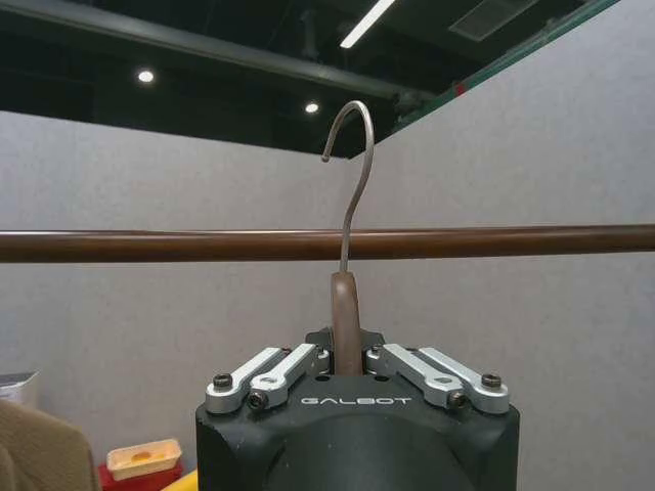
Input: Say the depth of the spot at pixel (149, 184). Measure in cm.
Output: 117.3 cm
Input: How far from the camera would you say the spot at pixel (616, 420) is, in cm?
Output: 70.2 cm
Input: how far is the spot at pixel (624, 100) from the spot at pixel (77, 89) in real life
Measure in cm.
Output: 350.3 cm
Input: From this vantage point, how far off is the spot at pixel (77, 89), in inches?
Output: 120.0 in
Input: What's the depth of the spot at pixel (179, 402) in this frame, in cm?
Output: 114.6 cm
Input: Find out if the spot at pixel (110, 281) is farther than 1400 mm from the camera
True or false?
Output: False
